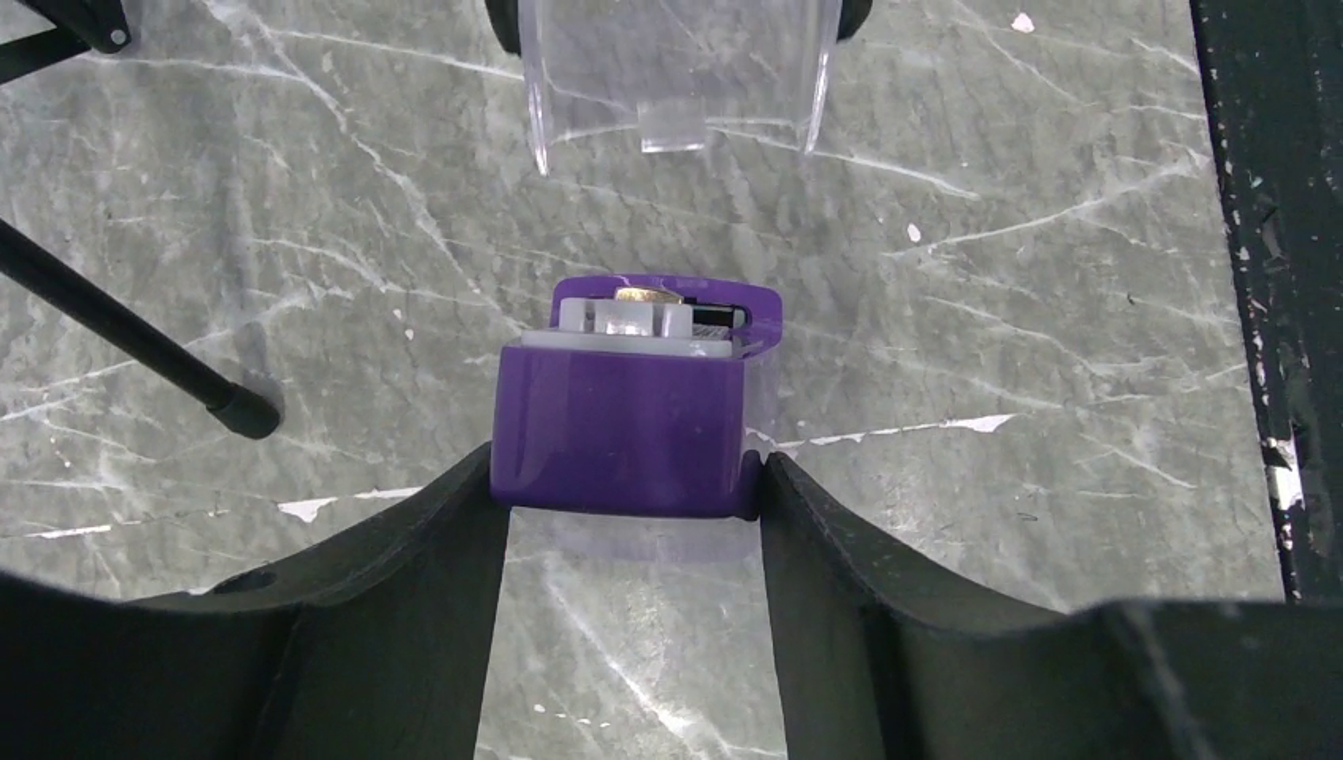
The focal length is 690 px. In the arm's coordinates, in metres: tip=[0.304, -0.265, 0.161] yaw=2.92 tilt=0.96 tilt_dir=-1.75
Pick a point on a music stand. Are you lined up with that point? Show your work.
Music stand: pixel (127, 341)
Going straight down, the gripper lands at: (641, 464)
Offset right in the picture: about -0.194 m
Offset up in the picture: about 0.038 m
Picture right, in the arm's axes = (cos(yaw), sin(yaw)) = (cos(2.92), sin(2.92)) = (-0.976, 0.220)
Picture up, in the arm's axes = (-sin(yaw), cos(yaw)) = (-0.220, -0.976)
Move = offset right * picture right + offset up * picture up = -0.194 * (-0.976, 0.220) + 0.038 * (-0.220, -0.976) = (0.181, -0.080) m
New position = tip + move = (0.304, -0.265) + (0.181, -0.080) = (0.485, -0.345) m
Distance to move = sqrt(0.181^2 + (-0.080)^2) = 0.198 m
Lined up (within 0.02 m)? 0.198 >= 0.02, so no
